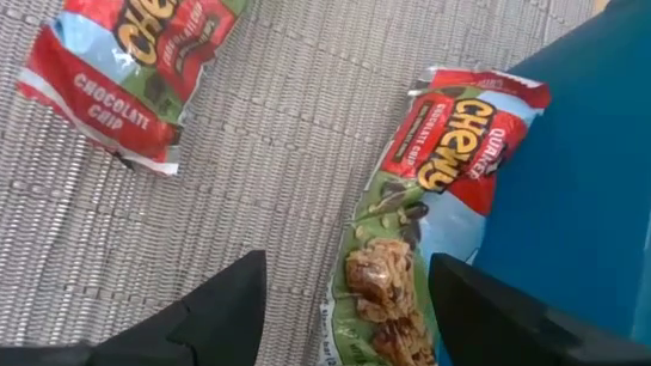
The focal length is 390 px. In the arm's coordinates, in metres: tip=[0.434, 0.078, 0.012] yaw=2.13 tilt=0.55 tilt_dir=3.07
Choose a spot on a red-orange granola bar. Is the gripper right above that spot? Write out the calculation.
Red-orange granola bar: at (400, 275)
Spot straight below the gripper: (329, 277)
Error right in the picture ≈ 0.016 m
Error up in the picture ≈ 0.002 m
Picture right, in the arm's axes = (cos(yaw), sin(yaw)) = (cos(2.13), sin(2.13)) = (-0.531, 0.848)
Picture up, in the arm's axes = (-sin(yaw), cos(yaw)) = (-0.848, -0.531)
Move = error right · picture right + error up · picture up = 0.016 · (-0.531, 0.848) + 0.002 · (-0.848, -0.531) = (-0.010, 0.013) m
New position = tip + move = (0.434, 0.078) + (-0.010, 0.013) = (0.424, 0.091) m
Length of the move = √((-0.010)² + 0.013²) = 0.016 m
Lined up (within 0.02 m)? 0.016 < 0.02, so yes
